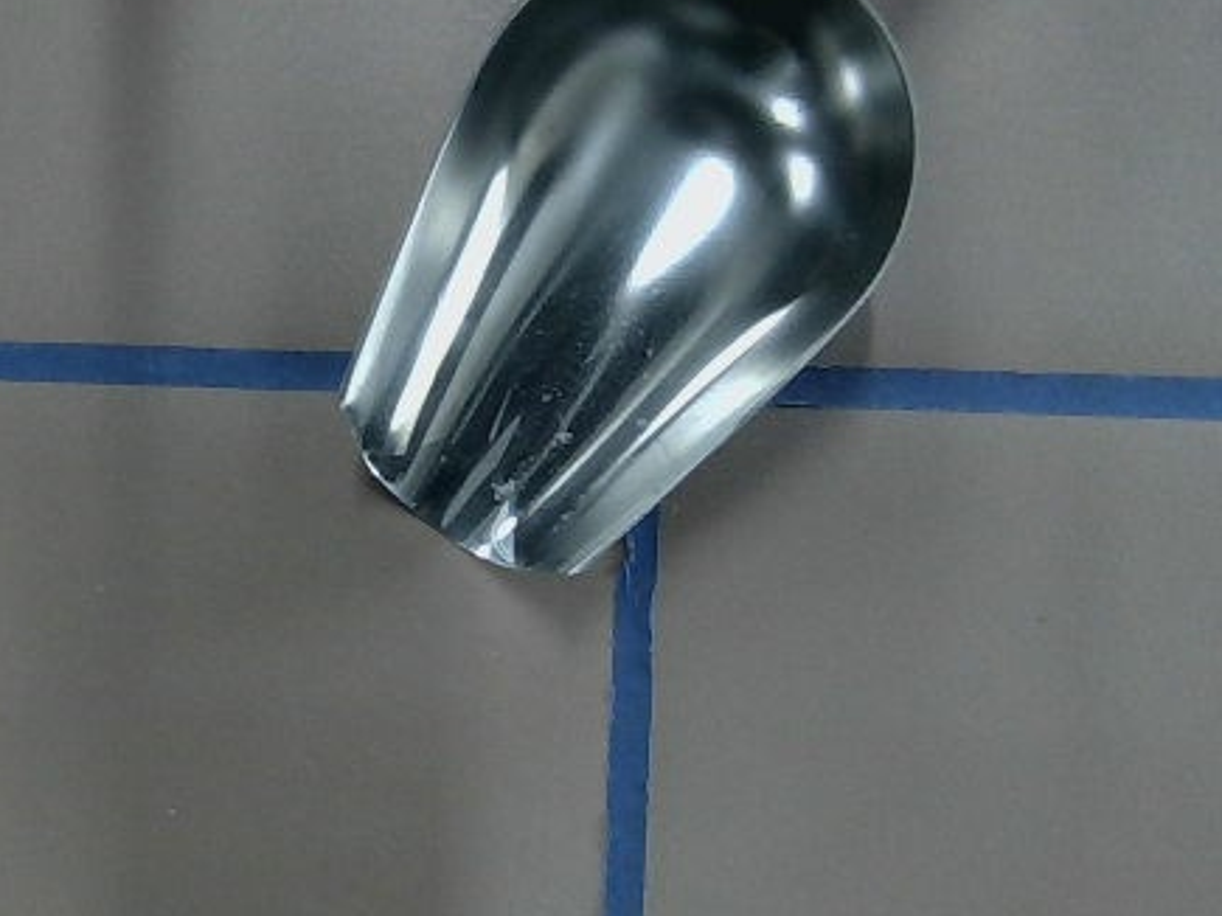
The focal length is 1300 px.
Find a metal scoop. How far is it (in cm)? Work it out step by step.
Pixel: (661, 212)
Opposite edges: (478, 78), (881, 264)
Size in the image = sqrt((881 - 478)**2 + (264 - 78)**2) = 444 px
Actual size ~ 9.6 cm
Depth = focal length * actual size / size in the image = 1300 * 9.6 / 444 = 28.1 cm
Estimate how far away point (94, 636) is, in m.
0.327
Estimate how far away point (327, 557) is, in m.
0.323
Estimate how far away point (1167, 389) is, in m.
0.307
